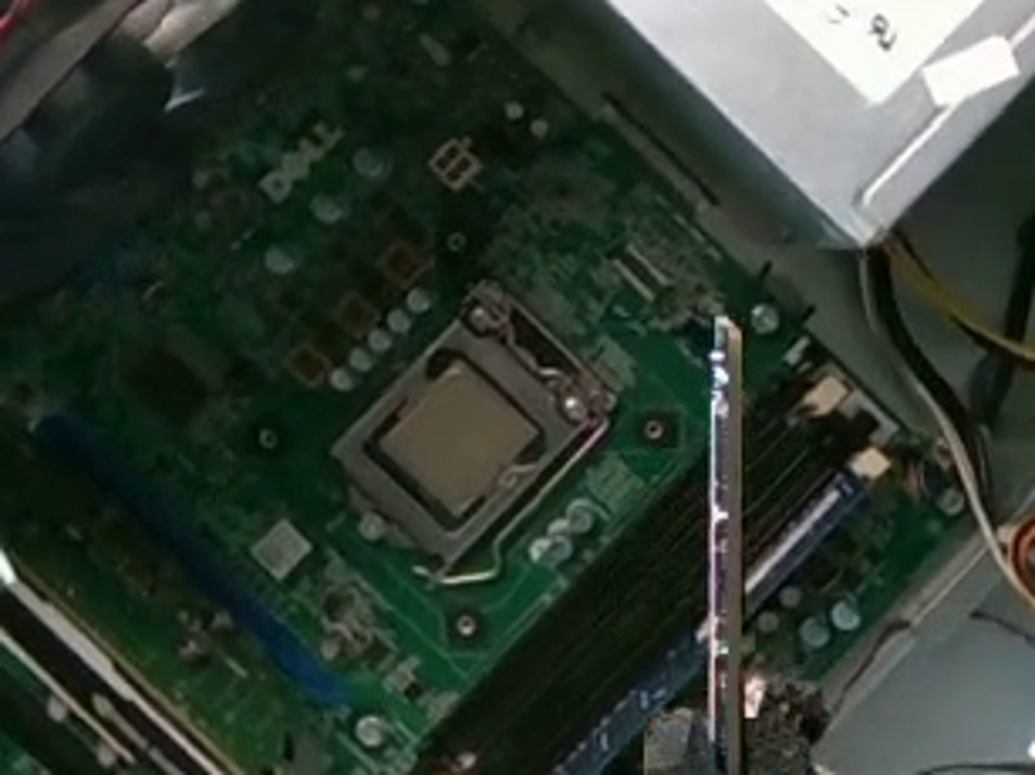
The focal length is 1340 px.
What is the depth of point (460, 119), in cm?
37.0
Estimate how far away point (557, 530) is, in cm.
37.0
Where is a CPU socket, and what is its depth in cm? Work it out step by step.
Location: (493, 409)
Edge pixels: (393, 521), (557, 342)
Apparent size = √((557 − 393)² + (521 − 342)²) = 243 px
Real size ≈ 6.6 cm
Depth = focal length × real size / apparent size = 1340 × 6.6 / 243 = 36.4 cm
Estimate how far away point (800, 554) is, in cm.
35.5
